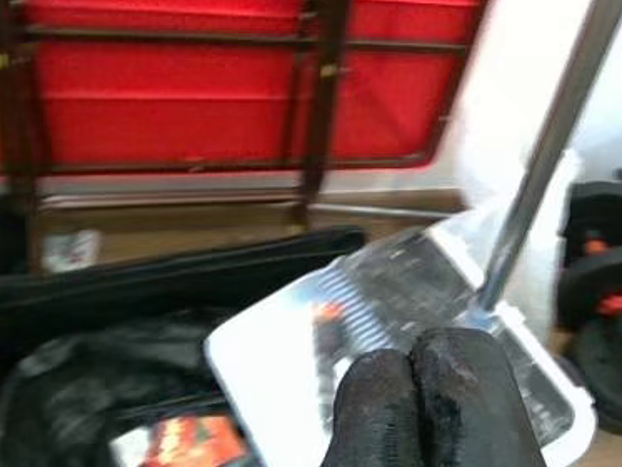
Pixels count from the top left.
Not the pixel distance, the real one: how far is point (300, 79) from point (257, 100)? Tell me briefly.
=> Approximately 7.0 cm.
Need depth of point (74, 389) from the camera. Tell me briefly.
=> 75.1 cm.
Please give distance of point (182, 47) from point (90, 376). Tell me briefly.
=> About 41.2 cm.
